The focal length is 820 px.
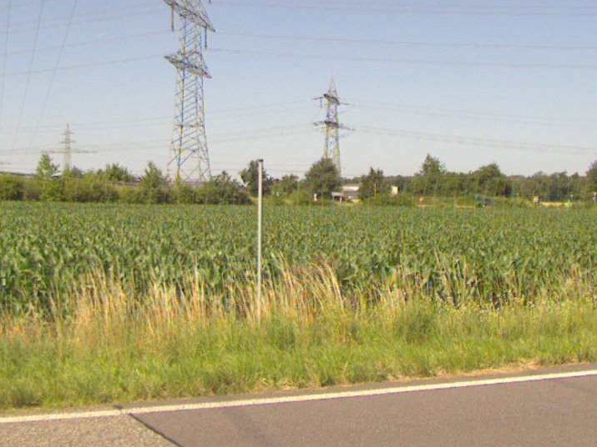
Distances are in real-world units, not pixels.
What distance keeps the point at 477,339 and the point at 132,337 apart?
11.2 feet

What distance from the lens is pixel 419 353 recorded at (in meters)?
7.81

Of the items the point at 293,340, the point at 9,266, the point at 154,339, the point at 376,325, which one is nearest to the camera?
the point at 154,339

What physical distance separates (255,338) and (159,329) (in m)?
0.93

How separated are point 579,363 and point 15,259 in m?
7.97

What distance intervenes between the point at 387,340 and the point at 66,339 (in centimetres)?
312

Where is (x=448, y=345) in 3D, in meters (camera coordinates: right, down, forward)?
(1.43, 1.13, 8.13)

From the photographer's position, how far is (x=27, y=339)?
294 inches

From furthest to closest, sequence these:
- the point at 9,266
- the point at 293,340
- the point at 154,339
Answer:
the point at 9,266
the point at 293,340
the point at 154,339

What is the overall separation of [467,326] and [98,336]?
12.8 ft

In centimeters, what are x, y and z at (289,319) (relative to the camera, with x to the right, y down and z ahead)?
(-11, 95, 849)

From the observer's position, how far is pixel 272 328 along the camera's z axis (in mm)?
8293

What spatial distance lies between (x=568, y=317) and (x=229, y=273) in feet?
16.7

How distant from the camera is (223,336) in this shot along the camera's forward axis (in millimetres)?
7869

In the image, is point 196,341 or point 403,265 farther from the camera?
point 403,265

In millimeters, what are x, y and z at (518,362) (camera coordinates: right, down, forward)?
(2074, 1275, 8081)

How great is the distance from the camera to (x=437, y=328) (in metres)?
9.38

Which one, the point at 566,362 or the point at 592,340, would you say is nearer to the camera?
the point at 566,362

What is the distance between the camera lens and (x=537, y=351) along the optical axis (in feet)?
27.9

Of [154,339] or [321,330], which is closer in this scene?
[154,339]

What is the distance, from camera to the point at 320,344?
26.3 feet

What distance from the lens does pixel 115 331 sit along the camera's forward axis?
7.83 meters

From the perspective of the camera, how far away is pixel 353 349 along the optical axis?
8058 millimetres
